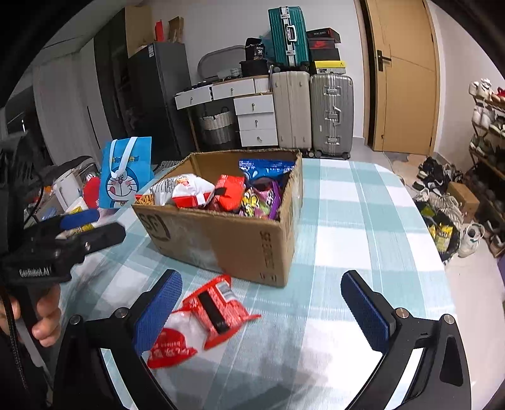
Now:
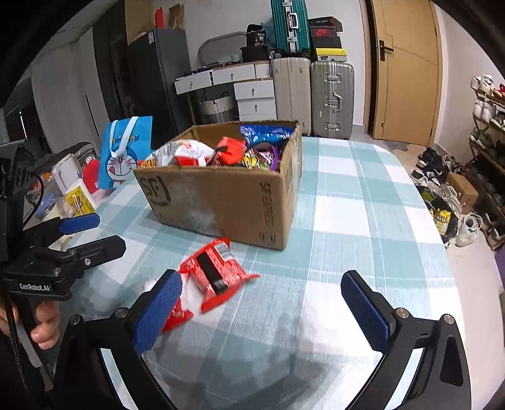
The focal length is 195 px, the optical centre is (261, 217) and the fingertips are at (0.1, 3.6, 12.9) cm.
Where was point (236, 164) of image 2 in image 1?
[235, 209]
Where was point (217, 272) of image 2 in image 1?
[219, 314]
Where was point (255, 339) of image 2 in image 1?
[257, 373]
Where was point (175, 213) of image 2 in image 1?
[175, 248]
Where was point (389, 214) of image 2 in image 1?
[391, 242]
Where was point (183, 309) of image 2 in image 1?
[187, 347]
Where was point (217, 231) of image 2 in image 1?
[218, 268]
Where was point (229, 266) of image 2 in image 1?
[231, 307]
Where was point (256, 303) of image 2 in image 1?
[257, 340]
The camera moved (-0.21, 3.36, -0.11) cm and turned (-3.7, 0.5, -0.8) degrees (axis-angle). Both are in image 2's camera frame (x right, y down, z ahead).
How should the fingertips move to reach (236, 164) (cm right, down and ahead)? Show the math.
In image 1: (235, 209)
Lens distortion: small
Without the rotation = (235, 209) rotated by (3.7, -0.5, 0.8) degrees = (233, 196)
Shift in y = 196 - 164 = 32 px
Pixels from centre = 196 - 217 = -21 px
Depth = (focal length * move down - pixels from centre * move ahead) / shift = (195 * 3.36 - (-21) * (-0.11)) / 32 = (655.2 - 2.31) / 32 = 652.89 / 32 = 20.4 cm
Right of the camera ≈ -2.7 cm
Down from the camera ≈ -5.7 cm
Offset = (right, down, depth) - fingertips = (-2.7, -5.7, 20.4) - (0.1, 3.6, 12.9) = (-2.8, -9.3, 7.5) cm
Would the fingertips close on that exact spot? no
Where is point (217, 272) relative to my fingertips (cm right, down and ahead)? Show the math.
In image 1: (219, 314)
Lens distortion: too large to triangulate
Depth ≈ 20.2 cm
Right of the camera ≈ -4.7 cm
Down from the camera ≈ 6.1 cm
Offset = (right, down, depth) - fingertips = (-4.7, 6.1, 20.2) - (0.1, 3.6, 12.9) = (-4.8, 2.5, 7.3) cm
Would the fingertips close on that exact spot? no
